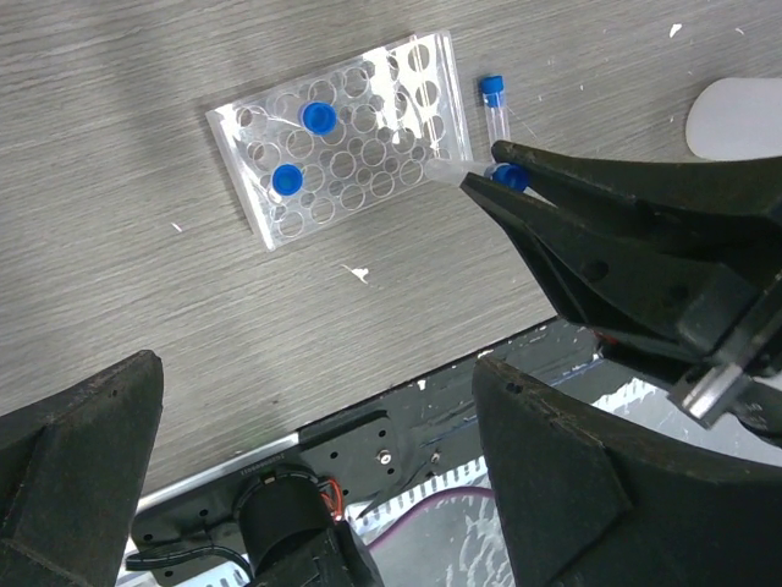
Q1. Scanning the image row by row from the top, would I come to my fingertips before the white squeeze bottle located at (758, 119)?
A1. no

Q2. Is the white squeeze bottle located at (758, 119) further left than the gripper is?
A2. no

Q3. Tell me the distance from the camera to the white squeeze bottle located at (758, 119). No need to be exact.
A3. 14 inches

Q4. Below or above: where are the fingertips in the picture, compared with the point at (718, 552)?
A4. above

